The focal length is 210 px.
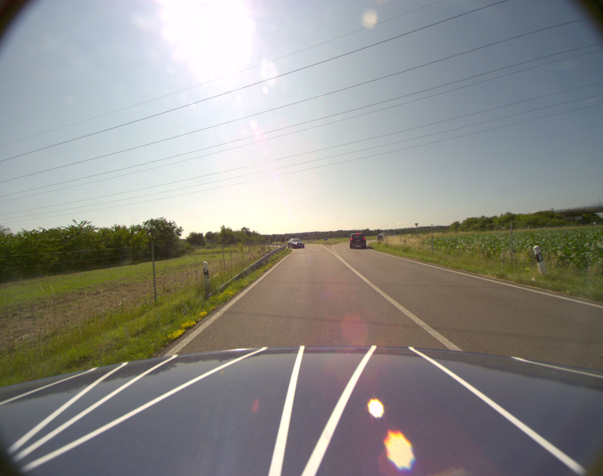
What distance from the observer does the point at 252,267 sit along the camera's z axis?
987 cm

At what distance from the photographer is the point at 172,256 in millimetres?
38069

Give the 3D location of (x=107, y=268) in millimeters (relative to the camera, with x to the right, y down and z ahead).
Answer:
(-23821, 3463, 25834)

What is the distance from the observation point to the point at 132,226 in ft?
106

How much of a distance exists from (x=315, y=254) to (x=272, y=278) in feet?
37.4

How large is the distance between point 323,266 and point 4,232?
35138mm

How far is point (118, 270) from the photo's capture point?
76.6 feet

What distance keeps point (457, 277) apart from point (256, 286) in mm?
7347

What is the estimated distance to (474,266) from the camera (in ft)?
30.6

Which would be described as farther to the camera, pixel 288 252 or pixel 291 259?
pixel 288 252

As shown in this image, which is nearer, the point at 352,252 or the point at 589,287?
the point at 589,287

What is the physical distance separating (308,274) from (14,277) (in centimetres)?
2878

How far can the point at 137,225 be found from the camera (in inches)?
1475

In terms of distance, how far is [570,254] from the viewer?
8.93 m

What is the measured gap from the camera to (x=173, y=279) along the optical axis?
15742mm

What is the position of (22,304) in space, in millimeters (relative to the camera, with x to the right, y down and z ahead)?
(-14791, 3388, 11170)

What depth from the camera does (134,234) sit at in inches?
1303

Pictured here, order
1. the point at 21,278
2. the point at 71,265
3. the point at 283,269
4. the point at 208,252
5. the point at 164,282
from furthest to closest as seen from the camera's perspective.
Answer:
the point at 208,252, the point at 71,265, the point at 21,278, the point at 164,282, the point at 283,269

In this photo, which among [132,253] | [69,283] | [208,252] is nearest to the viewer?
[69,283]

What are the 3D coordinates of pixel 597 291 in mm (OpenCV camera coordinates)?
(7422, 1287, 5326)

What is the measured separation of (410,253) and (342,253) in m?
6.08

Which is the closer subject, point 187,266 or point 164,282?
point 164,282

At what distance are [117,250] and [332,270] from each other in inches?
1322
